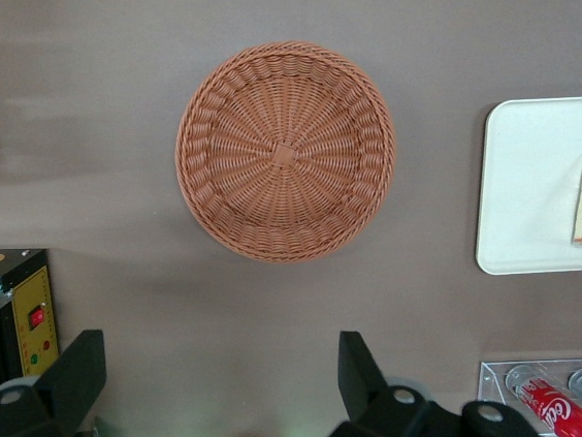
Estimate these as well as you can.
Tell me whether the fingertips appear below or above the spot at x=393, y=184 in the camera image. Below.
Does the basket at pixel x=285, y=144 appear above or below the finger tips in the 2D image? Above.
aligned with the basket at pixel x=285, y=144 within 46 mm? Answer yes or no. No.
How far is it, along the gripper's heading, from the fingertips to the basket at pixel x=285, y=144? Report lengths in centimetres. 42.5
